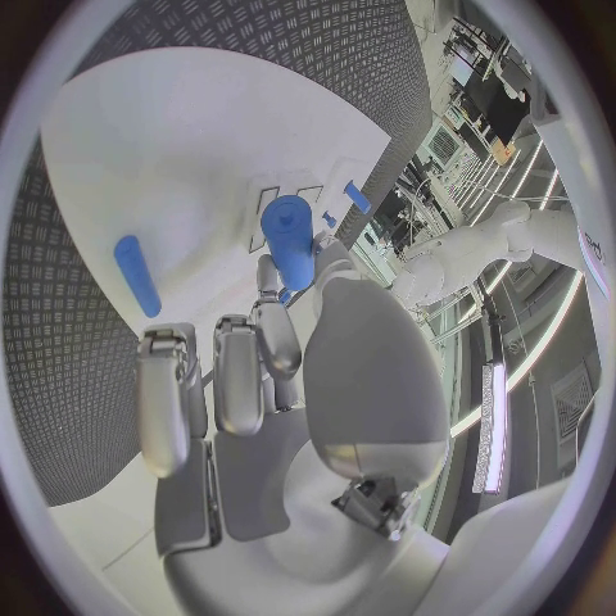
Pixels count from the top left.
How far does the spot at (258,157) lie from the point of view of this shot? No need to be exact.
~4 inches
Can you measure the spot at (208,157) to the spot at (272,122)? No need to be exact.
~2 inches
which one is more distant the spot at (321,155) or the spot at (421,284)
The spot at (421,284)
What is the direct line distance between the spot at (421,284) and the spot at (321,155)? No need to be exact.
~11 inches
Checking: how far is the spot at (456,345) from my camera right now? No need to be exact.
~75 inches
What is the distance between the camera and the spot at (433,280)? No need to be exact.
~11 inches
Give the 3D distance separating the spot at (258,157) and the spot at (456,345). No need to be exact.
~116 inches
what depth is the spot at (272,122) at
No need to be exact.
~3 inches
